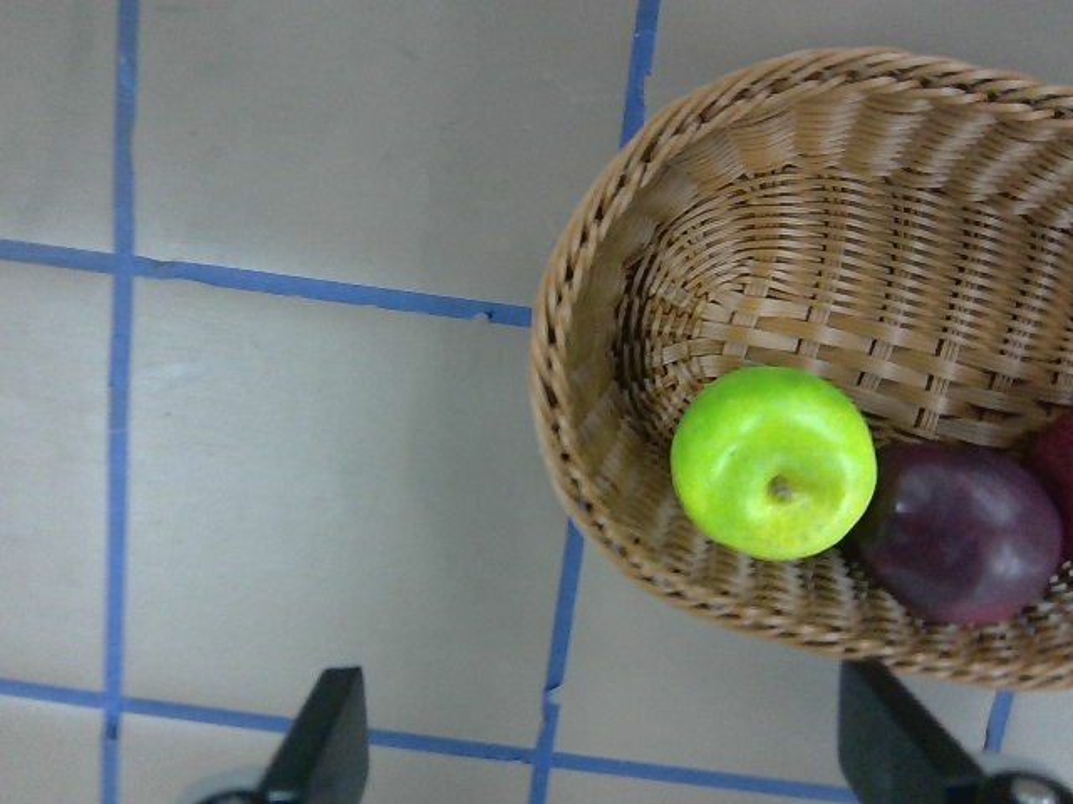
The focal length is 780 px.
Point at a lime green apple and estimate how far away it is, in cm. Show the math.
Position in the image: (773, 451)
Endpoints: (671, 463), (876, 463)
Apparent span = 876 - 671 = 205 px
Actual span ≈ 8.2 cm
Depth = focal length * actual span / apparent span = 780 * 8.2 / 205 = 31.2 cm
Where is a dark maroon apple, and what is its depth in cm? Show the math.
Position in the image: (959, 531)
Endpoints: (930, 619), (987, 449)
Apparent span = sqrt((987 - 930)^2 + (619 - 449)^2) = 179 px
Actual span ≈ 7.7 cm
Depth = focal length * actual span / apparent span = 780 * 7.7 / 179 = 33.6 cm
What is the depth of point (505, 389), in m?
0.385
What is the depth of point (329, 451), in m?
0.394
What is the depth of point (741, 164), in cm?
34.5
